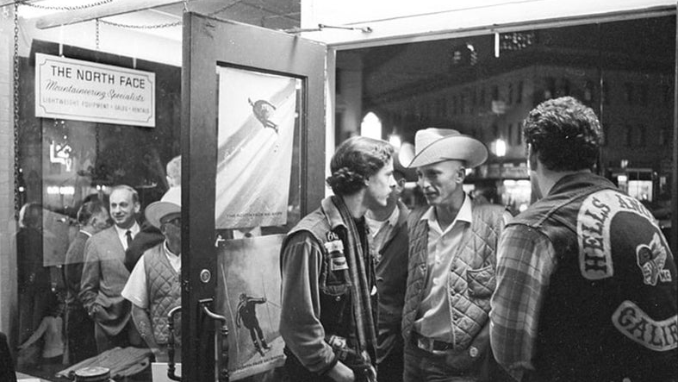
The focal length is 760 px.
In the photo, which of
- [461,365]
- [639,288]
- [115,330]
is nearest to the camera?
[639,288]

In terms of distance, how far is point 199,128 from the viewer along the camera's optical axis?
2911mm

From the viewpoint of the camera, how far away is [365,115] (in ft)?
11.0

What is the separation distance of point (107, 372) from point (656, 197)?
2.57 m

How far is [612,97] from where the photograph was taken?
2.65 meters

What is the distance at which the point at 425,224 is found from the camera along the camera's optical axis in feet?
10.3

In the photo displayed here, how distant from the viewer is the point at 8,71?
4.48 meters

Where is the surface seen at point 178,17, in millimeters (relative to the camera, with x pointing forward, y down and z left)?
(4296, -981, 908)

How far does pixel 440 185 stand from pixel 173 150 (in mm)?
2033

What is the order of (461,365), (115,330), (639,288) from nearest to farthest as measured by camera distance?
1. (639,288)
2. (461,365)
3. (115,330)

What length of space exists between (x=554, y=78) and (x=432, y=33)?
60 centimetres

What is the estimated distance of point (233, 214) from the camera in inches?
126

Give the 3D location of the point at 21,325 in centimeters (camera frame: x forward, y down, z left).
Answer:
(454, 80, 190)

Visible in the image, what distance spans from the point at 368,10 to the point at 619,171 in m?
1.34

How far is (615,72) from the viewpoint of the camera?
2664 millimetres

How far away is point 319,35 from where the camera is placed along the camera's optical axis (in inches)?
138

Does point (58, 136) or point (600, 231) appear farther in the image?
point (58, 136)

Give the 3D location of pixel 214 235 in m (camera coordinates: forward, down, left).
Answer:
(3.01, 0.18, 0.49)

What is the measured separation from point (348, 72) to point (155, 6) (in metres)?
1.20

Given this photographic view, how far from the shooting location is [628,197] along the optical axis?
8.49 feet

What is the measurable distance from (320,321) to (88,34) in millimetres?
2392

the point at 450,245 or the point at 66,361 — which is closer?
the point at 450,245

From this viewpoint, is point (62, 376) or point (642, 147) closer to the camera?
point (642, 147)
